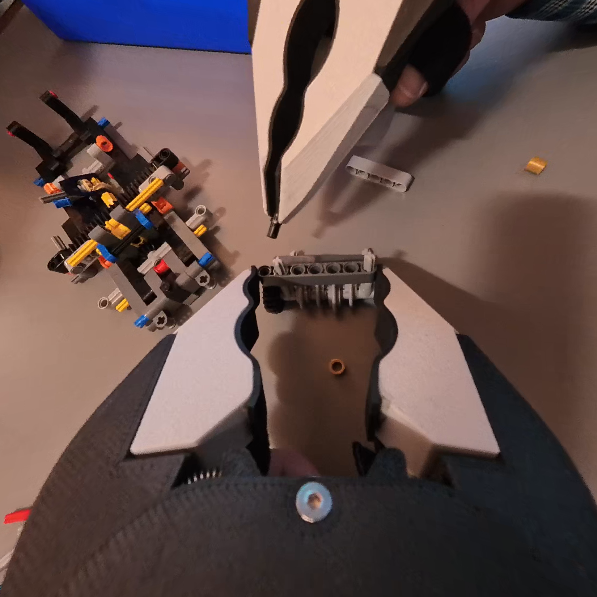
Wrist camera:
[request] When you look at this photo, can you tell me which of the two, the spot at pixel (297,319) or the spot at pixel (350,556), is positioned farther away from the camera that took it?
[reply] That would be the spot at pixel (297,319).
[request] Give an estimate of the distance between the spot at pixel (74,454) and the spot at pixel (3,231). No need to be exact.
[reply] Somewhere around 25 cm.
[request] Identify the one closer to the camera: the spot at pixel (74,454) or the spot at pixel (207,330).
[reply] the spot at pixel (74,454)
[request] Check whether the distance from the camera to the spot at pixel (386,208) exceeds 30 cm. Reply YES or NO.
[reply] NO
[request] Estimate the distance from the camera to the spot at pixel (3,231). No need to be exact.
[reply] The spot at pixel (3,231) sits about 23 cm away.
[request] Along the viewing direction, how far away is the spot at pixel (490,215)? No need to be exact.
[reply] I'd estimate 15 cm.
